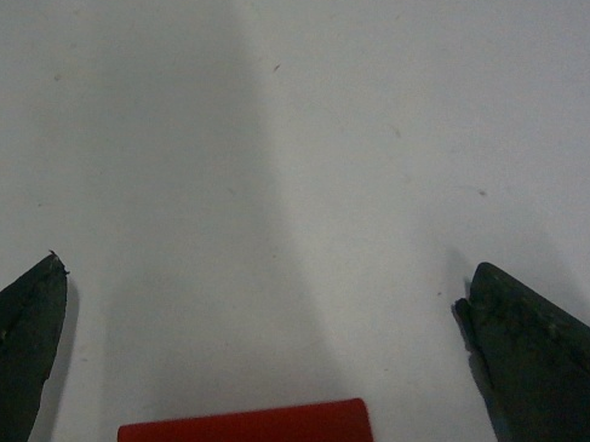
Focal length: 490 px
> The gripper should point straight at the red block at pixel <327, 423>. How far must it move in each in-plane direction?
Adjust 0.9 cm to the right and 0.7 cm down.
